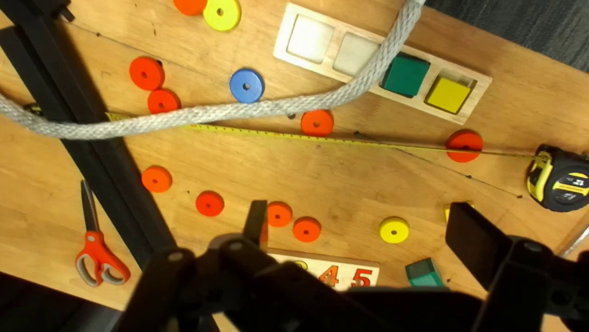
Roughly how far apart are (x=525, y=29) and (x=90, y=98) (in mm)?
1256

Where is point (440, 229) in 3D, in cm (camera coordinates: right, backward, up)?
(18.7, -43.7, -8.0)

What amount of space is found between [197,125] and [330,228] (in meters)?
0.217

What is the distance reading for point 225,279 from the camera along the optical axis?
112mm

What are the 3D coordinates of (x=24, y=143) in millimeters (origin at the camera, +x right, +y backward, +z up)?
(-356, -443, 32)

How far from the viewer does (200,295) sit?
111mm

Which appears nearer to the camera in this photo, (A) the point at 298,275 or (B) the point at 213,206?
(A) the point at 298,275

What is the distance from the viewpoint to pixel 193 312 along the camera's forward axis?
111mm

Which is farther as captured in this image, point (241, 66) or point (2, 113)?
point (2, 113)

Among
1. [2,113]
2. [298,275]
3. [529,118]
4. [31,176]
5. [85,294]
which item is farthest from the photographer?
[85,294]

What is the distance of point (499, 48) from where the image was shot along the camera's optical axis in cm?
33.0

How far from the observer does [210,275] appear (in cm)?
11.0

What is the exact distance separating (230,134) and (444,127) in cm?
24.4

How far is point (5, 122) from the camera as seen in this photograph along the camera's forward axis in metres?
0.432

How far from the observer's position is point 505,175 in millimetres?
393

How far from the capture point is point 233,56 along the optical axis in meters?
0.363

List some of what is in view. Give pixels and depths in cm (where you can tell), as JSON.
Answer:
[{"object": "white rope", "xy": [276, 108]}, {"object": "yellow square", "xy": [447, 213]}, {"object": "green square", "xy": [405, 74], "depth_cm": 32.7}]

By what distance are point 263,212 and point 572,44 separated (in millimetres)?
1385
